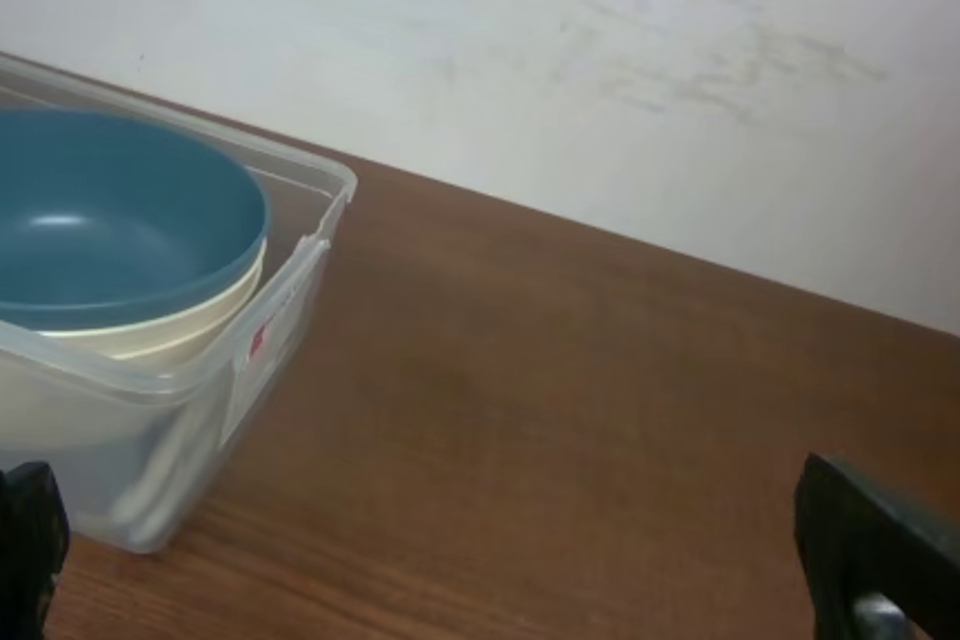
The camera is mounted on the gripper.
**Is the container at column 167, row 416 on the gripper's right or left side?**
Left, I think.

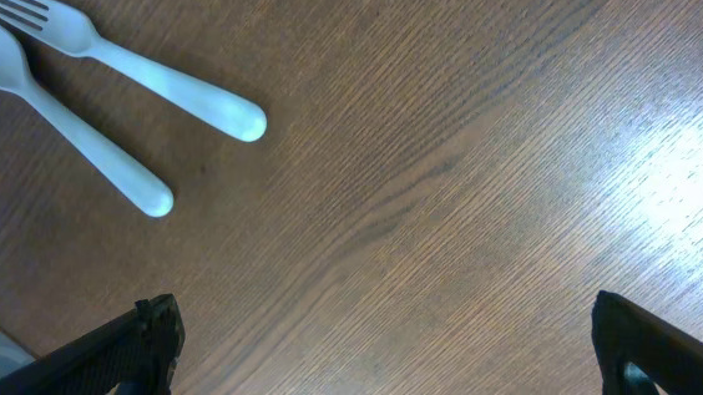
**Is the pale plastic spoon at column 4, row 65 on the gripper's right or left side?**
Left, I think.

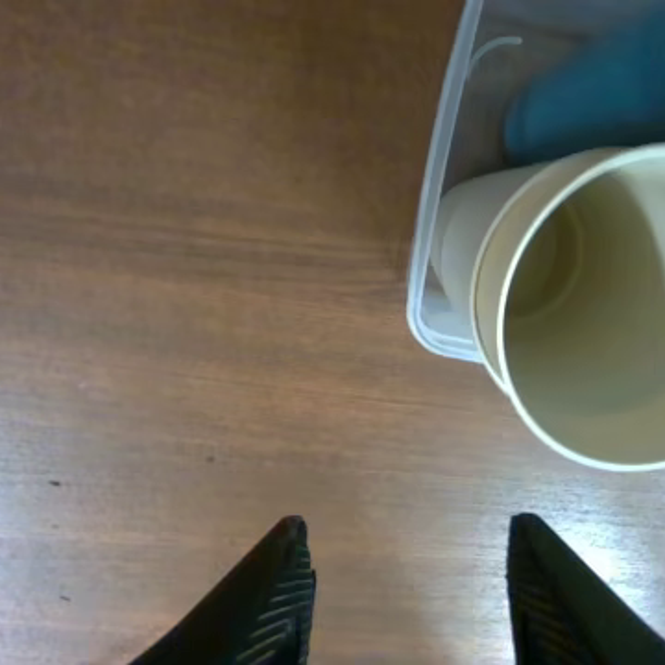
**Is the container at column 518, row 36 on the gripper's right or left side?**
Right, I think.

